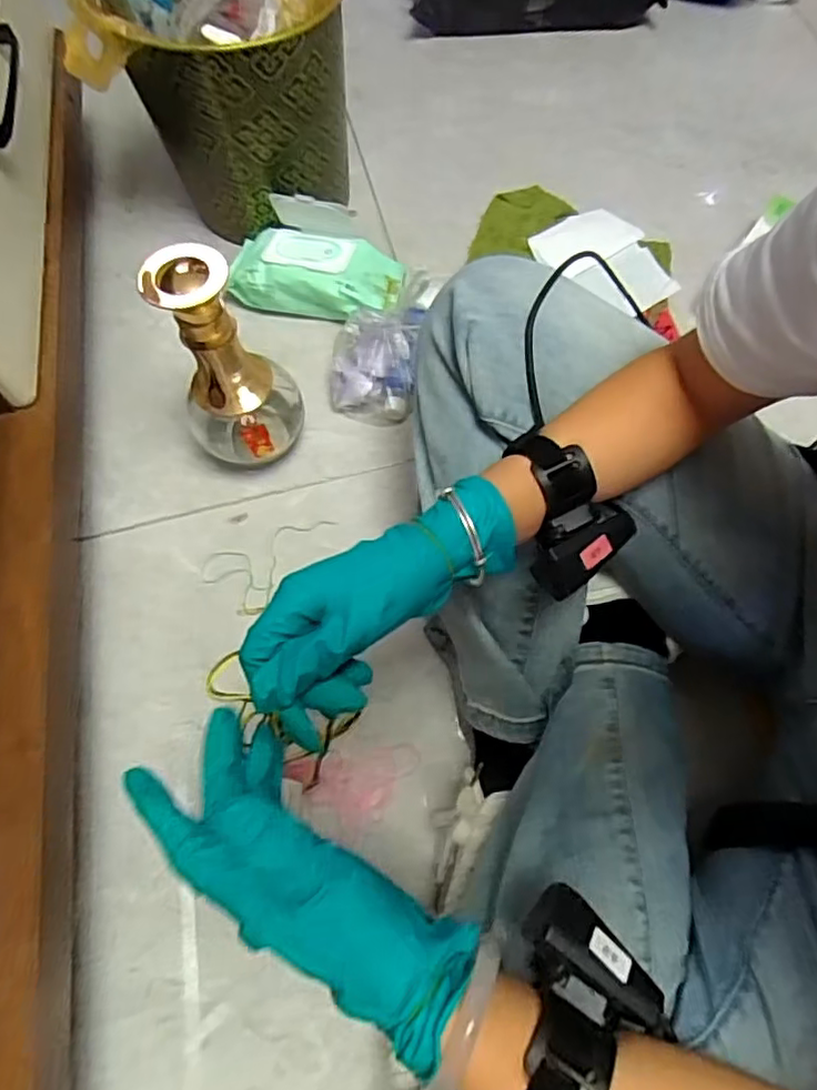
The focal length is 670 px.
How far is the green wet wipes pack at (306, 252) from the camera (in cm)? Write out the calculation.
Edge pixels: (229, 270), (405, 270)
True size ≈ 19.6 cm
Apparent size = 405 − 229 = 176 px
Distance from the camera = focal length × true size ÷ apparent size = 670 × 19.6 ÷ 176 = 74.6 cm
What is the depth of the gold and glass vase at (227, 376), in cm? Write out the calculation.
Edge pixels: (181, 243), (268, 467)
True size ≈ 20.9 cm
Apparent size = √((268 − 181)² + (467 − 243)²) = 240 px
Distance from the camera = focal length × true size ÷ apparent size = 670 × 20.9 ÷ 240 = 58.3 cm
